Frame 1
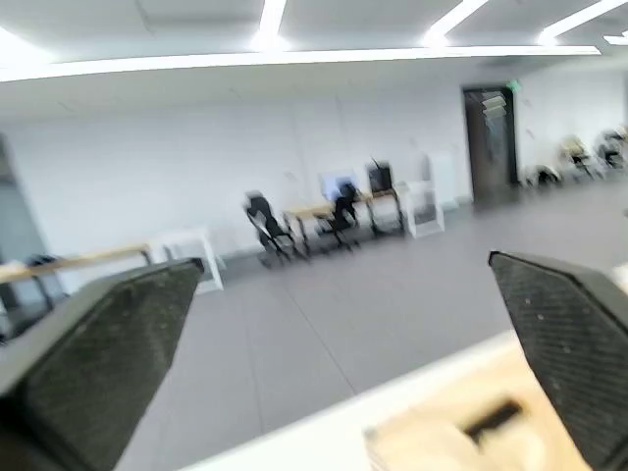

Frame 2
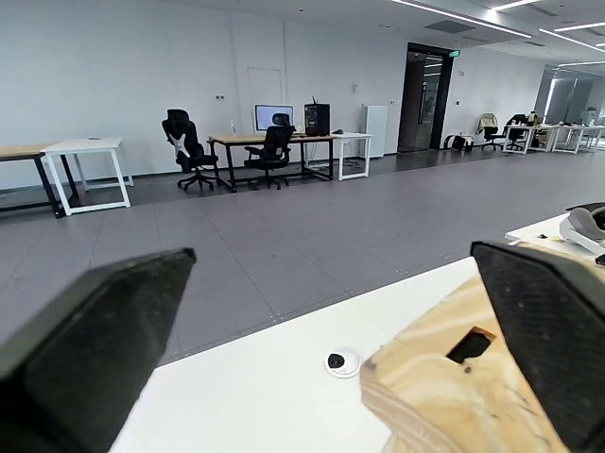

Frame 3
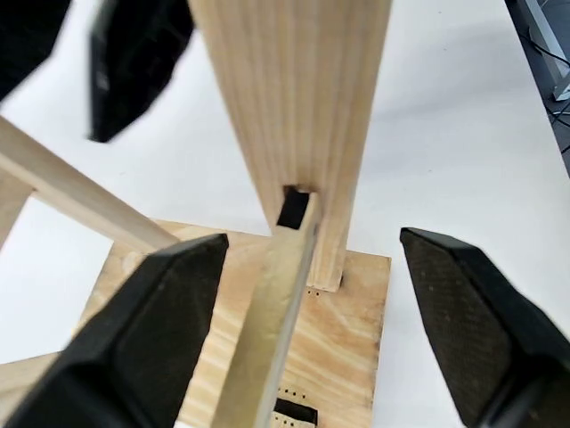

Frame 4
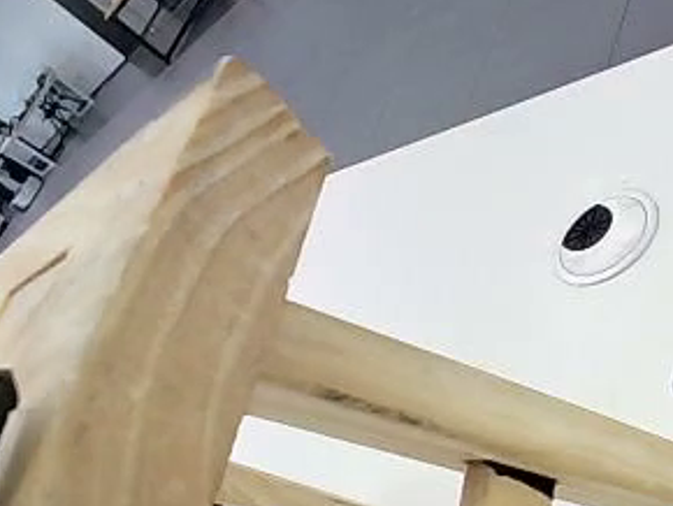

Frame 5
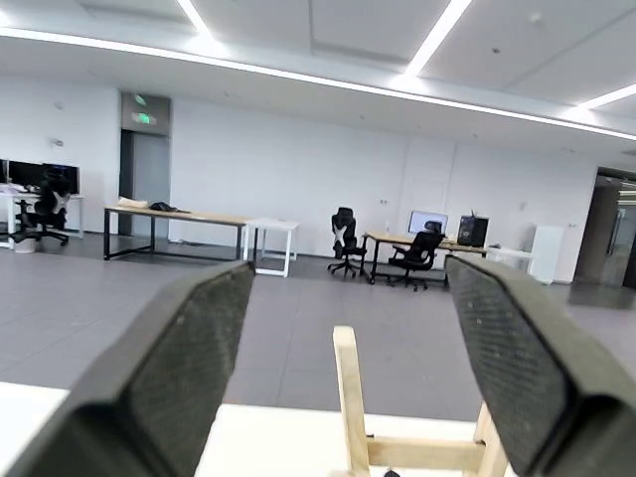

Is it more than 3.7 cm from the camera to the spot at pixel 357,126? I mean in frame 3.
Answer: Yep.
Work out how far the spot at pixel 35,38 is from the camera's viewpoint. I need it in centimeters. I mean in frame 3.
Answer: 10.3 cm.
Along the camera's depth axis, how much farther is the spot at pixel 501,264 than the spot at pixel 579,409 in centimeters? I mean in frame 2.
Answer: 2.6 cm.
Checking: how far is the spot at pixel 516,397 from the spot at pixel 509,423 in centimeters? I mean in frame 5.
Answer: 0.8 cm.
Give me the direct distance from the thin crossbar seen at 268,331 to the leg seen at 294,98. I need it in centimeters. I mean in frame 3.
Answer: 5.9 cm.
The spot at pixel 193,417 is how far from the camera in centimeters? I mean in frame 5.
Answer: 6.4 cm.
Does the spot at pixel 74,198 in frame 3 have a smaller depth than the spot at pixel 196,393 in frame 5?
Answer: Nope.
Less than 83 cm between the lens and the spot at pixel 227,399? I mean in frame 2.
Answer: Yep.
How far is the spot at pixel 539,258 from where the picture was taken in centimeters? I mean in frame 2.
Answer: 7.0 cm.
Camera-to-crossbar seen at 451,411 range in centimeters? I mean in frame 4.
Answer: 14.3 cm.
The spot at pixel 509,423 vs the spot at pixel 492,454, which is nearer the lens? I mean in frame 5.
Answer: The spot at pixel 509,423.
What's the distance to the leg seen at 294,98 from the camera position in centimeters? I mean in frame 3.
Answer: 6.3 cm.
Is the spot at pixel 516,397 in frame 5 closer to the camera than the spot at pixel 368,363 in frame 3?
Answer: Yep.
